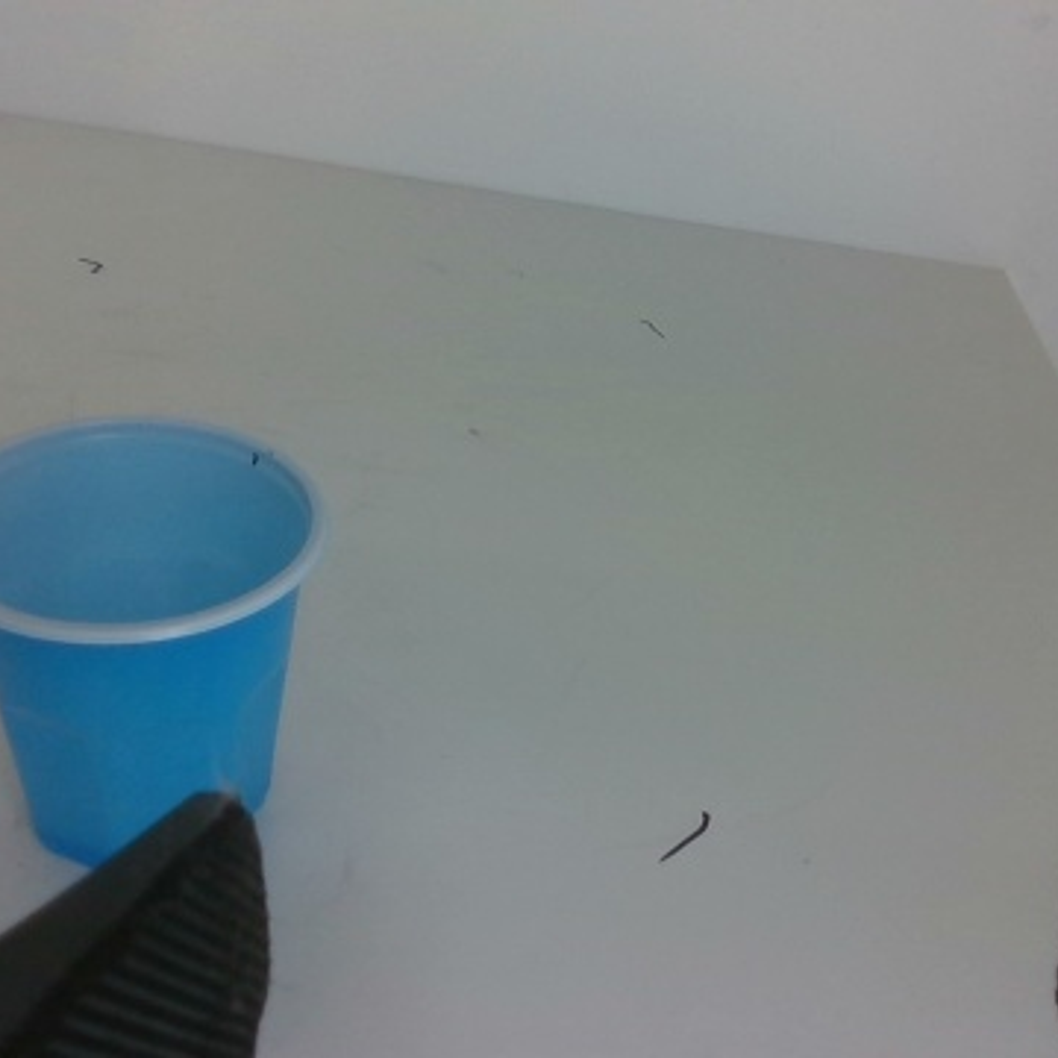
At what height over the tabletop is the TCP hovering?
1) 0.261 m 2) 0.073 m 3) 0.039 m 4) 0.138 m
4) 0.138 m

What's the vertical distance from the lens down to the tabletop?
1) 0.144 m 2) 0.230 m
2) 0.230 m

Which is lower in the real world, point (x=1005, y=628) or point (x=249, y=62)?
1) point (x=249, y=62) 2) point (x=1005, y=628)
2) point (x=1005, y=628)

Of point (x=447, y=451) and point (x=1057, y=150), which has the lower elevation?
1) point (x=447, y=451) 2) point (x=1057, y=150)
1) point (x=447, y=451)

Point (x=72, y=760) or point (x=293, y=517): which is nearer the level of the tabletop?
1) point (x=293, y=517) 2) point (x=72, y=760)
2) point (x=72, y=760)

